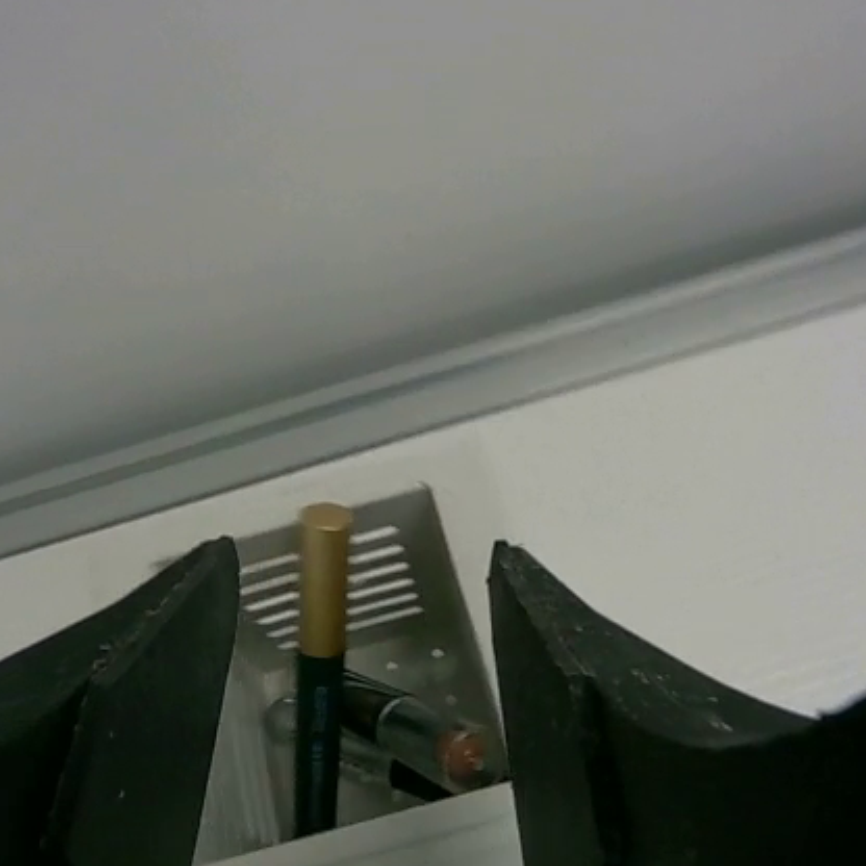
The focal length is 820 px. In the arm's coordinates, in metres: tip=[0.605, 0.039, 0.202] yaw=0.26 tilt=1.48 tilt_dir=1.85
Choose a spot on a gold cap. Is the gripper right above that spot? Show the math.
Gold cap: at (325, 583)
Where the gripper would land: (424, 689)
Error right in the image ≈ -0.019 m
Error up in the image ≈ 0.018 m
Image right, in the arm's axes = (cos(yaw), sin(yaw)) = (cos(0.26), sin(0.26)) = (0.966, 0.257)
Image up, in the arm's axes = (-sin(yaw), cos(yaw)) = (-0.257, 0.966)
Move = error right × image right + error up × image up = -0.019 × (0.966, 0.257) + 0.018 × (-0.257, 0.966) = (-0.023, 0.013) m
Goal = tip + move = (0.605, 0.039) + (-0.023, 0.013) = (0.582, 0.052) m
Distance to move = √((-0.023)² + 0.013²) = 0.026 m
Lined up (within 0.02 m)? 0.026 ≥ 0.02, so no
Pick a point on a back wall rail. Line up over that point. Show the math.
Back wall rail: at (558, 350)
Where the gripper would land: (424, 689)
Error right in the image ≈ 0.055 m
Error up in the image ≈ 0.199 m
Image right, in the arm's axes = (cos(yaw), sin(yaw)) = (cos(0.26), sin(0.26)) = (0.966, 0.257)
Image up, in the arm's axes = (-sin(yaw), cos(yaw)) = (-0.257, 0.966)
Move = error right × image right + error up × image up = 0.055 × (0.966, 0.257) + 0.199 × (-0.257, 0.966) = (0.002, 0.206) m
Goal = tip + move = (0.605, 0.039) + (0.002, 0.206) = (0.607, 0.245) m
Distance to move = √(0.002² + 0.206²) = 0.206 m
Already lined up (within 0.02 m)? 0.206 ≥ 0.02, so no
